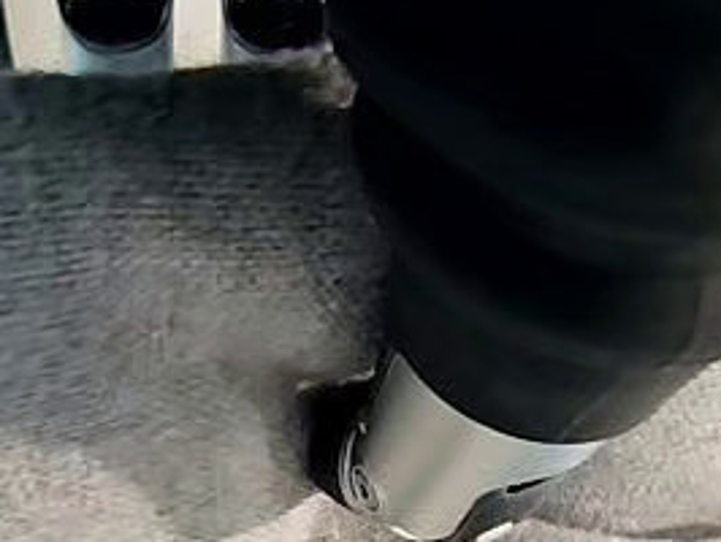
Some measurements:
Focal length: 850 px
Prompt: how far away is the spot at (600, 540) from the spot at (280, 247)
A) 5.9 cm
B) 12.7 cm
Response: A

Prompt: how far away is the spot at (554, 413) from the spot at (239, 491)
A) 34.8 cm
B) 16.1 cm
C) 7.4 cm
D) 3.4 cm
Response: D

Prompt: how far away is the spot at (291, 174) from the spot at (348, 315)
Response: 1.5 cm

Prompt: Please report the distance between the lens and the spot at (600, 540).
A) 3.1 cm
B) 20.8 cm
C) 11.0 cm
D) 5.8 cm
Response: C

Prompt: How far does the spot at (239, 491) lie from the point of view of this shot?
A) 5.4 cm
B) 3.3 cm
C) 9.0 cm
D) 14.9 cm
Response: C

